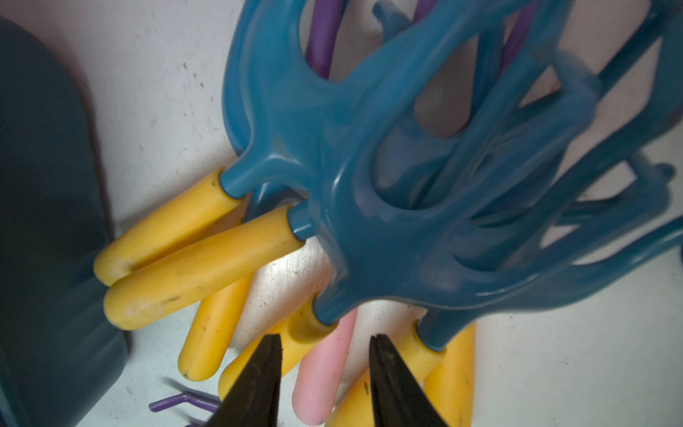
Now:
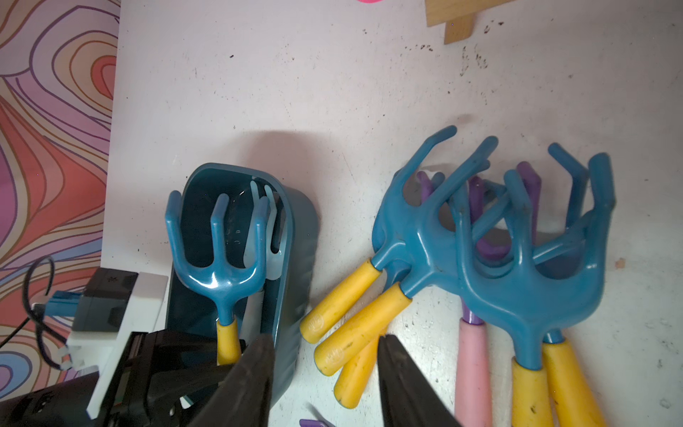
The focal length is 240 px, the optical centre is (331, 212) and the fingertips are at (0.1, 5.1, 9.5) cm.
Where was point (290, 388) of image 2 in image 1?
[132, 366]
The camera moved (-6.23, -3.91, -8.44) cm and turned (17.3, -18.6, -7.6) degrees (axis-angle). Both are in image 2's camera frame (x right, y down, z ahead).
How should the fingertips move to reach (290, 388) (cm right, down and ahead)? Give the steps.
In image 1: (132, 366)
Lens distortion: small
Corrected for the turn = (132, 366) rotated by (-17.3, 18.6, 7.6) degrees = (188, 416)
Disparity in x = 188 - 290 = -102 px
Pixels from centre = 188 - 331 = -143 px
Depth = (focal length * move right - pixels from centre * move ahead) / disparity = (240 * (-6.23) - (-143) * (-8.44)) / (-102) = (-1495.2 - 1206.92) / (-102) = -2702.12 / (-102) = 26.5 cm
Right of the camera: about -4.6 cm
Down from the camera: about 18.2 cm
From the fingertips = (right, down, depth) - fingertips = (-4.6, 18.2, 26.5) - (0.1, 5.1, 9.5) = (-4.7, 13.1, 17.0) cm
Is that point where the fingertips would close? no
